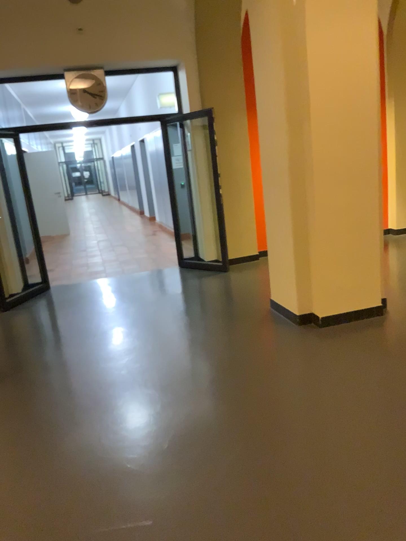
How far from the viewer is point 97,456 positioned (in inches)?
91.1

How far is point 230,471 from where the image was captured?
209 centimetres

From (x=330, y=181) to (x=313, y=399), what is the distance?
5.39 feet

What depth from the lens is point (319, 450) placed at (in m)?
2.17

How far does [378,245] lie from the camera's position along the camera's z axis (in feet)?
12.0

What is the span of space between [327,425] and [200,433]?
667mm

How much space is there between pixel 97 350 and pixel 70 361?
0.78ft

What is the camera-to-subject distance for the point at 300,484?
1962mm

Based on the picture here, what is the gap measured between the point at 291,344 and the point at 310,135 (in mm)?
1549

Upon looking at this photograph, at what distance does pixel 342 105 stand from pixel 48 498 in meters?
3.09

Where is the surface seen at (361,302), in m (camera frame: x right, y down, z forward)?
(1.30, 0.31, 3.68)

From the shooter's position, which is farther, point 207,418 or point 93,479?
point 207,418

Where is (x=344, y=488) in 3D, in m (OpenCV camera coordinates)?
(0.60, 0.94, 1.91)

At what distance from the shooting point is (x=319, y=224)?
11.4ft

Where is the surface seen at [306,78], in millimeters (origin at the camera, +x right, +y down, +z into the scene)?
(742, -1324, 3215)

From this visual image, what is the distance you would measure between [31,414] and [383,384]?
7.08 feet

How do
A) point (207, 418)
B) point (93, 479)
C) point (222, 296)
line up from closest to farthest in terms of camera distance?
point (93, 479)
point (207, 418)
point (222, 296)

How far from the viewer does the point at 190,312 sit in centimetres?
435

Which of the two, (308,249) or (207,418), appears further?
(308,249)

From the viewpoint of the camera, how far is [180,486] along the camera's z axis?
2.04 metres

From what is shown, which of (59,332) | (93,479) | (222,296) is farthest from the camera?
(222,296)

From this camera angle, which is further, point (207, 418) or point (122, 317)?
point (122, 317)

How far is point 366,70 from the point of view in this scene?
10.9ft
